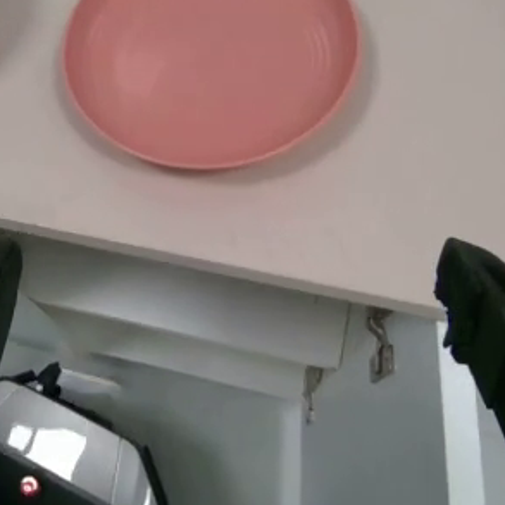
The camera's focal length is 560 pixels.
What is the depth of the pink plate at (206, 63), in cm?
31.7
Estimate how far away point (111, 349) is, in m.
0.943
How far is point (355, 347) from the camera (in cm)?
50.0
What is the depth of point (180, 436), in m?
1.001
